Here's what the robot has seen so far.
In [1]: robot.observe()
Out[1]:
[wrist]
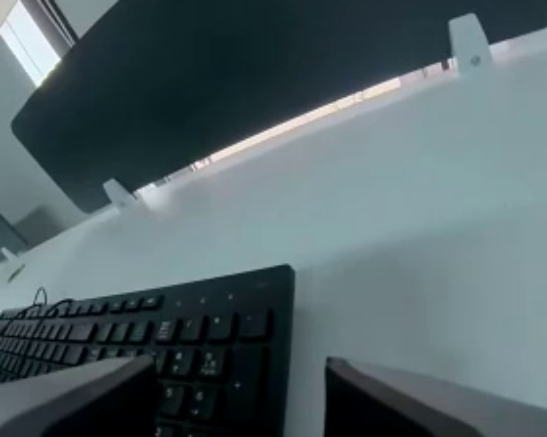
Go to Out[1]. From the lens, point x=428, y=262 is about 13.9 cm away.
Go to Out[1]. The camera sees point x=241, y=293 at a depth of 15.3 cm.
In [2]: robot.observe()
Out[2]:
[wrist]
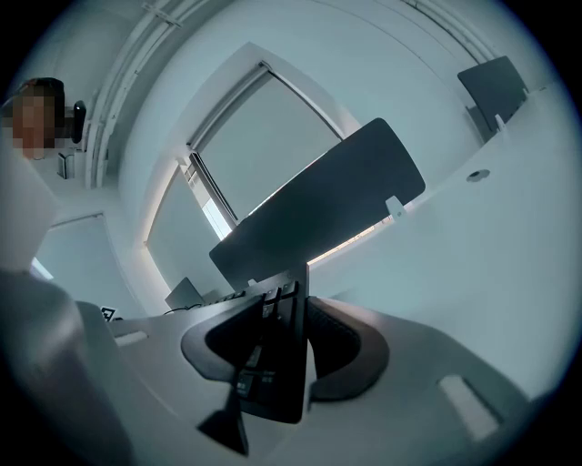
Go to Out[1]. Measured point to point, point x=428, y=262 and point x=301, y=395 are 8.7 cm apart.
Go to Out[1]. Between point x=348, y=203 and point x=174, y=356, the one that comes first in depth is point x=174, y=356.
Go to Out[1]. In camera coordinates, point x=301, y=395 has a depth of 11.6 cm.
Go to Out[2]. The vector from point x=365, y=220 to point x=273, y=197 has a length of 26.3 cm.
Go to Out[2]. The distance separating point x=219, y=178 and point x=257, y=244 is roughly 54.6 cm.
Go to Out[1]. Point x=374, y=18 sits 26.3 cm from the camera.
